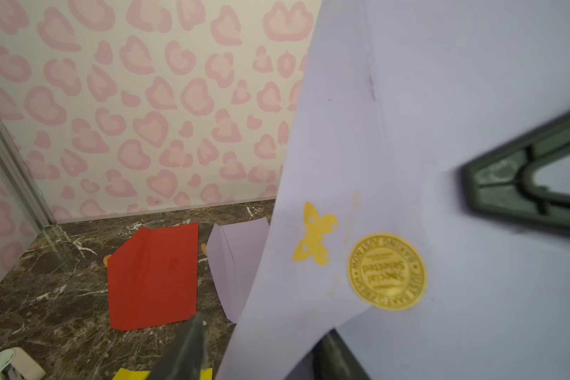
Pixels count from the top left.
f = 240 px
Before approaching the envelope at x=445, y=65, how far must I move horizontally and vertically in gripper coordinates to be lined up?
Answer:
right by 6.8cm / up by 8.7cm
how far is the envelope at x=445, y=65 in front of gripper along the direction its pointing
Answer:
3.2cm
